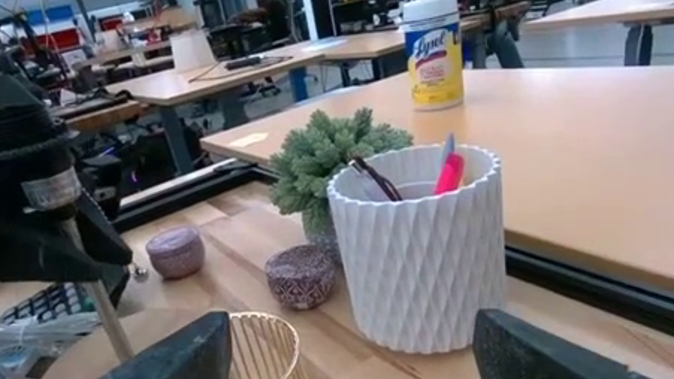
Prompt: Check whether the width of the white ribbed pen holder at (x=416, y=249) is under 26 cm. True or false? Not visible? Then just say null.
Response: True.

